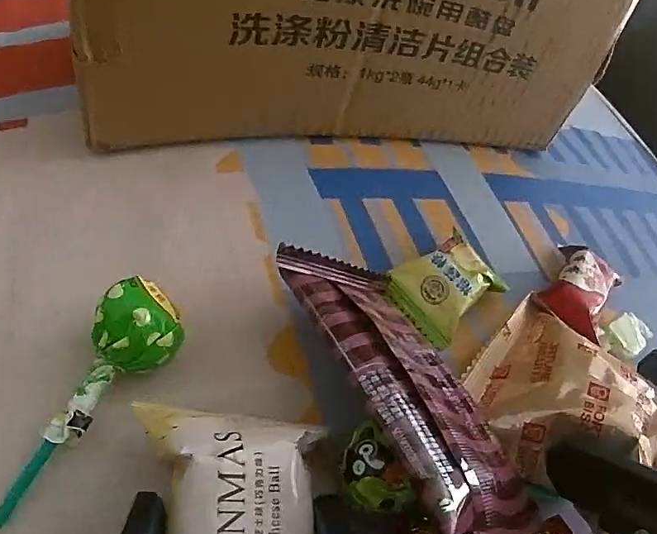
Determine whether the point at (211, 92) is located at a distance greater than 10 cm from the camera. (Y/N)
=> Y.
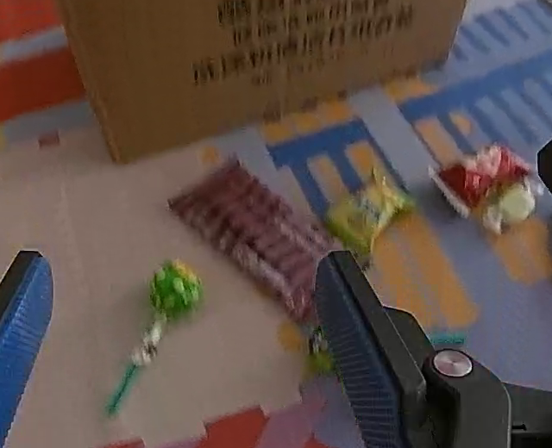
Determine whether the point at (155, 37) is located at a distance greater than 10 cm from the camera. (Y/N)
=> Y.
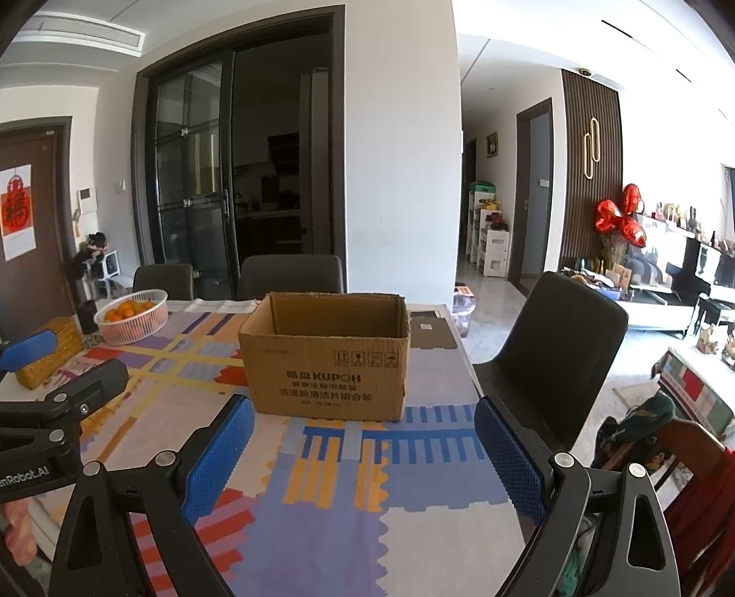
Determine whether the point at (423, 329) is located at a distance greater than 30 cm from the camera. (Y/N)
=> Y.
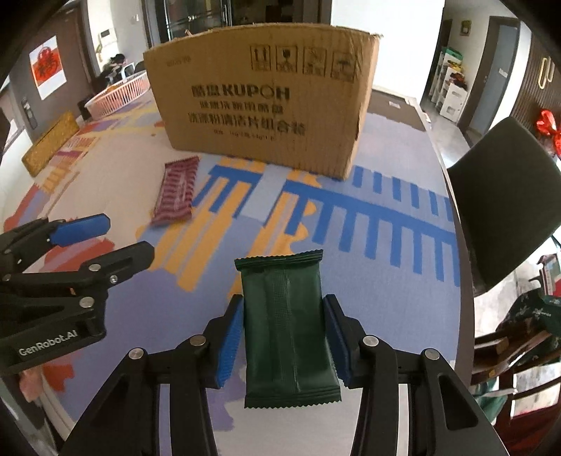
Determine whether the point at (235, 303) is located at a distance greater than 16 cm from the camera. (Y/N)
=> N.
